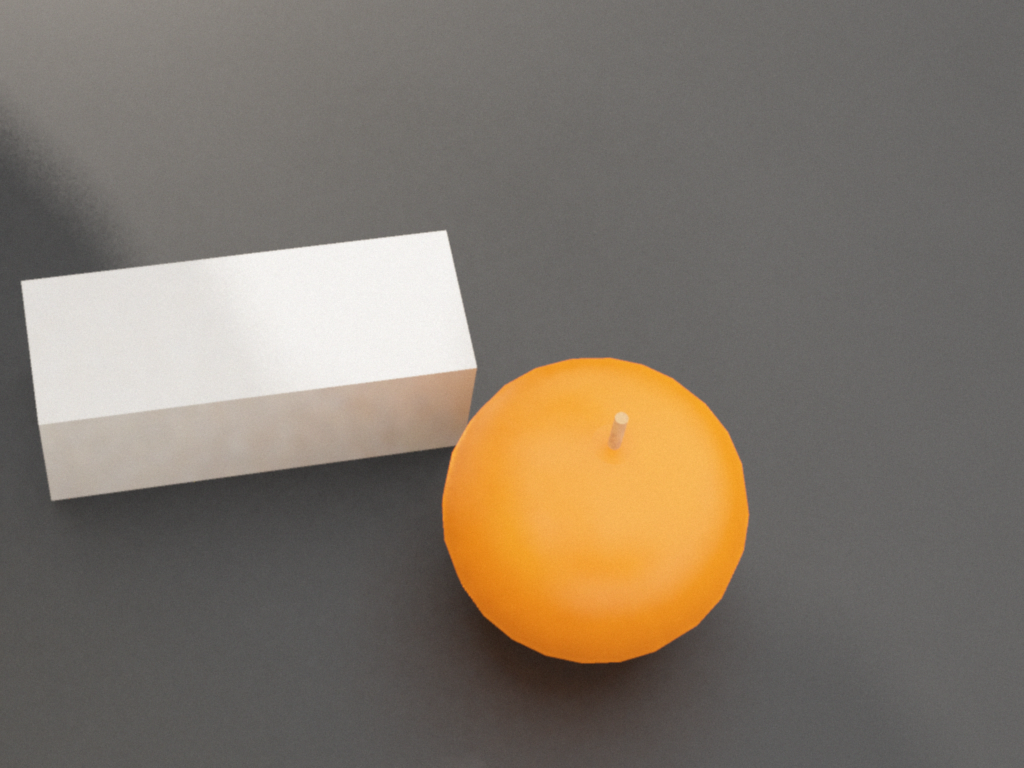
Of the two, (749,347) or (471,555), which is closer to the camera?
(471,555)

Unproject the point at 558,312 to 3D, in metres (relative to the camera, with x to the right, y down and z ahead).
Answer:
(0.010, -0.016, 0.509)

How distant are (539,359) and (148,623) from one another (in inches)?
4.06

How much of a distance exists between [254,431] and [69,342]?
1.61 inches

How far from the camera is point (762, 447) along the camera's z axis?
498 mm

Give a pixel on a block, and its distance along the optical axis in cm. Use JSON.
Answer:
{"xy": [248, 363], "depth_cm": 45.7}

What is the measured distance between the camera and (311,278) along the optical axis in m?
0.469

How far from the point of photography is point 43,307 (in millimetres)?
459

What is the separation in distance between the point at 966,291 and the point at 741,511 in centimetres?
10.8

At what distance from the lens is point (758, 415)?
1.645 feet

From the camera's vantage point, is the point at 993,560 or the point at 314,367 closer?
the point at 314,367

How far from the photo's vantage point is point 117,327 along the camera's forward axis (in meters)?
0.459

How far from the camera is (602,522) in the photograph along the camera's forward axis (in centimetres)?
42.6

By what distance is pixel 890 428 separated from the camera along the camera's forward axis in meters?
0.503

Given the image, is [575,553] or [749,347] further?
[749,347]

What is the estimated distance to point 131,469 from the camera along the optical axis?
0.470m

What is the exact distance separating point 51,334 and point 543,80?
143 millimetres

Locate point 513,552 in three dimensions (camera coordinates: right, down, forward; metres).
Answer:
(0.000, 0.031, 0.431)
